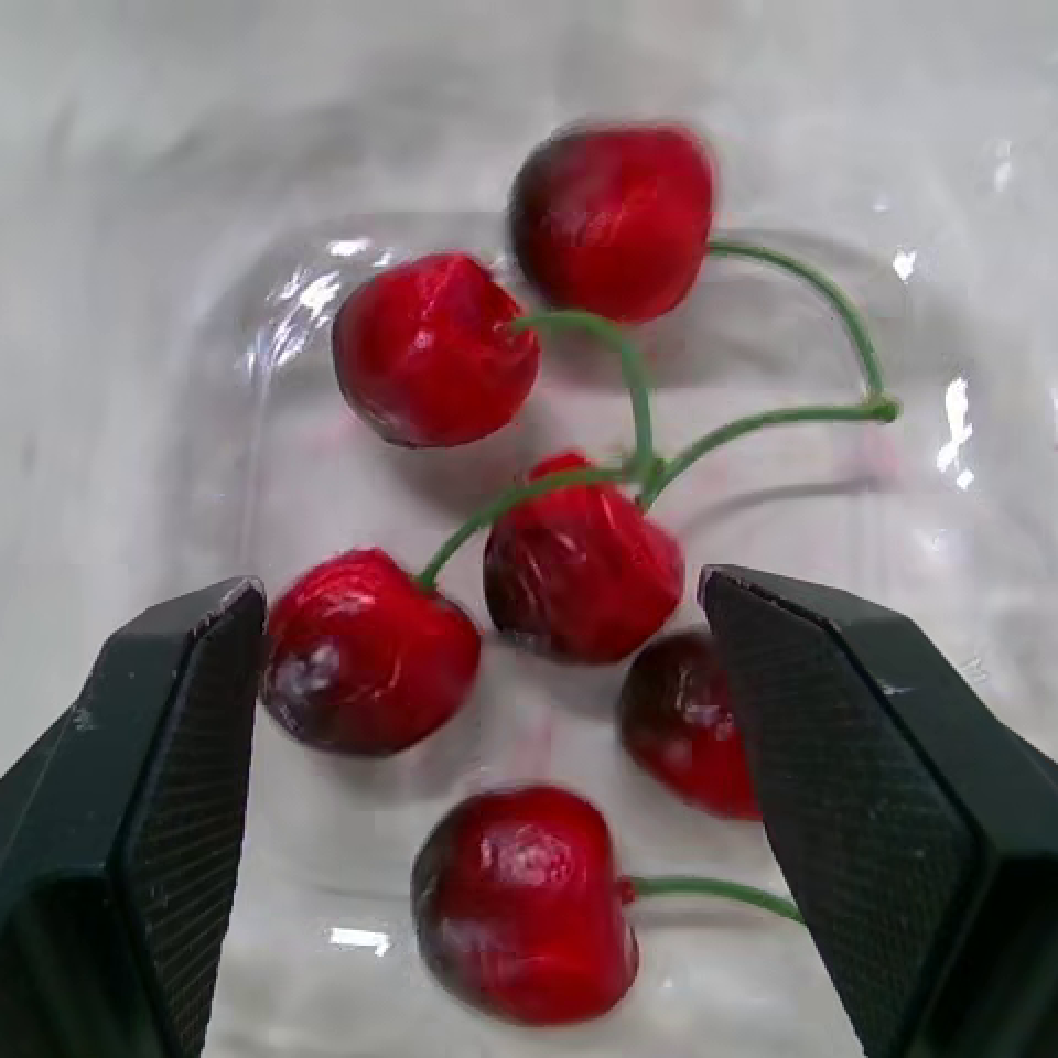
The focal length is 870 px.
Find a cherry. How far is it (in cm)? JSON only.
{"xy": [433, 369], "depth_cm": 12.2}
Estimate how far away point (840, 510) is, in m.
0.14
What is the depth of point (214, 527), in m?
0.15
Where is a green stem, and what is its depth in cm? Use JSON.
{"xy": [646, 887], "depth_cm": 13.0}
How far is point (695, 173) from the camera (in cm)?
12.7
